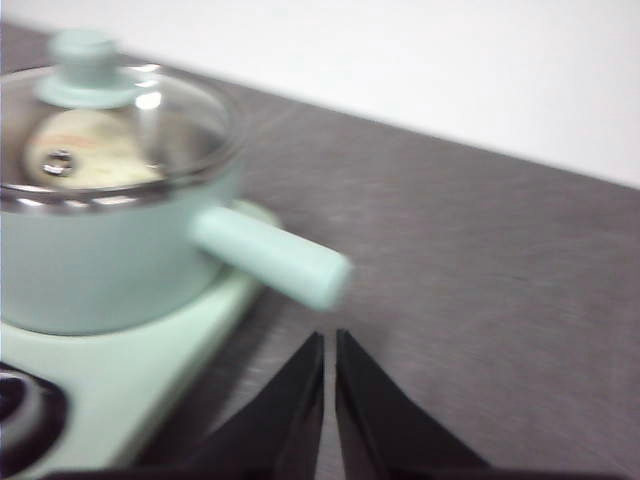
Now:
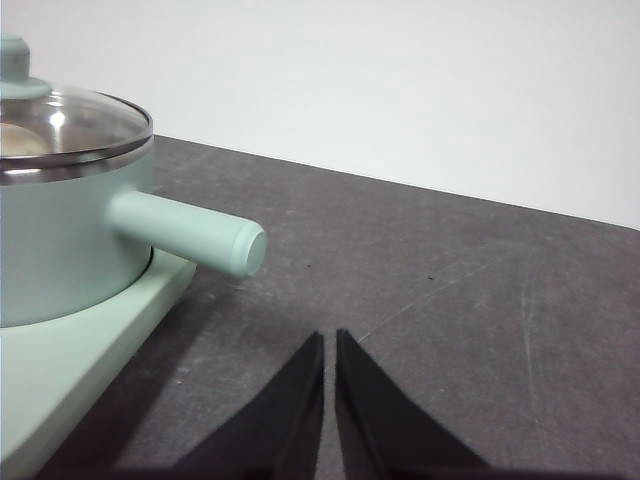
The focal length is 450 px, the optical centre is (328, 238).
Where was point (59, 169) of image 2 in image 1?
[148, 193]
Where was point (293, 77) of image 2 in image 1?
[389, 28]
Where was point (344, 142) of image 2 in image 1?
[438, 103]
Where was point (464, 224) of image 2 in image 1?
[564, 209]
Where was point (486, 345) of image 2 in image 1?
[570, 367]
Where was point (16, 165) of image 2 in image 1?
[108, 193]
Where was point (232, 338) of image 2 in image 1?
[304, 334]
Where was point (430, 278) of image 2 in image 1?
[516, 278]
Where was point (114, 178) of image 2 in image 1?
[198, 198]
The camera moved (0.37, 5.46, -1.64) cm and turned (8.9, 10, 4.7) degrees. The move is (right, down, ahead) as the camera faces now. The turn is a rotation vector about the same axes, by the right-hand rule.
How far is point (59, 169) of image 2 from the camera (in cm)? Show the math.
Match in image 1: (148, 193)
Lens distortion: small
With the camera's turn undone = (148, 193) rotated by (-8.9, -10, -4.7) degrees = (49, 282)
Disparity in y = 282 - 169 = 113 px
Pixels from centre = 282 - 238 = 44 px
Depth = (focal length * move down - pixels from centre * move ahead) / disparity = (450 * 5.46 - 44 * (-1.64)) / 113 = (2457 - (-72.16)) / 113 = 2529.16 / 113 = 22.4 cm
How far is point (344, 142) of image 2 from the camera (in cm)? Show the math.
Match in image 1: (438, 103)
Lens distortion: small
With the camera's turn undone = (438, 103) rotated by (-8.9, -10, -4.7) degrees = (347, 174)
Disparity in y = 174 - 142 = 32 px
Pixels from centre = 174 - 238 = -64 px
Depth = (focal length * move down - pixels from centre * move ahead) / disparity = (450 * 5.46 - (-64) * (-1.64)) / 32 = (2457 - 104.96) / 32 = 2352.04 / 32 = 73.5 cm
